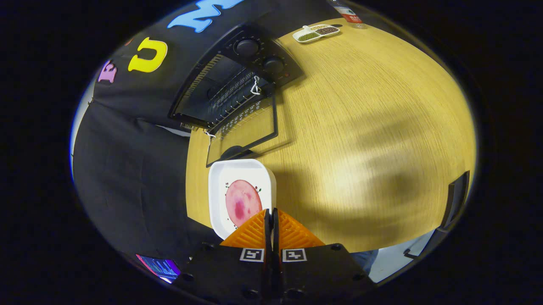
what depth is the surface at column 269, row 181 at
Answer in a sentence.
The distance from the camera to the surface at column 269, row 181 comes out to 14.5 cm.
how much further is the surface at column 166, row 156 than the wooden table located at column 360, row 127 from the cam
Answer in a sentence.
The front-to-back separation from the wooden table located at column 360, row 127 back to the surface at column 166, row 156 is 64.9 cm.
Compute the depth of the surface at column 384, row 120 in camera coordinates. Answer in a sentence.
From the look of it, the surface at column 384, row 120 is 14.4 cm from the camera.
